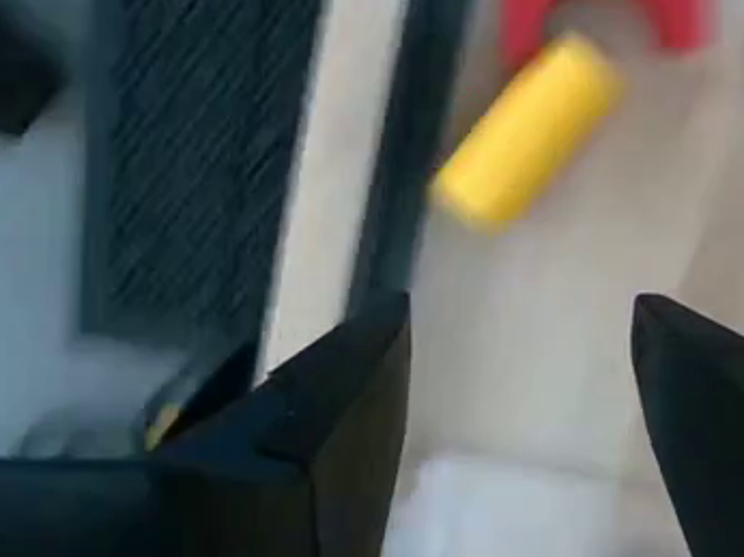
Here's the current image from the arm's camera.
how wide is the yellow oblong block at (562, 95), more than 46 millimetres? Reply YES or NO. NO
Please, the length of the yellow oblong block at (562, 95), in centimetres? 6.7
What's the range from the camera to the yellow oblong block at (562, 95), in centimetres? 21.4
